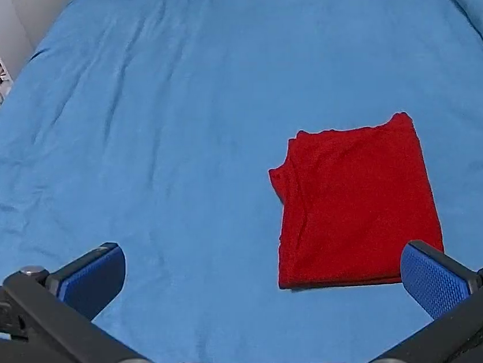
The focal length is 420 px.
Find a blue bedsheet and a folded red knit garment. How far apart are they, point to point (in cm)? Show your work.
Blue bedsheet: pixel (181, 71), depth ≈ 87.3 cm
Folded red knit garment: pixel (357, 202), depth ≈ 60.8 cm
Gap in the image plane ≈ 39.3 cm
Depth gap = 87.3 − 60.8 = 26.5 cm
Straight-line distance = √(gap in the image plane² + depth gap²) = √(39.3² + 26.5²) = 47.4 cm
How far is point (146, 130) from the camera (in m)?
0.764
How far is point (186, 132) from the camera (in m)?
0.747
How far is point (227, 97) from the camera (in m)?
0.800
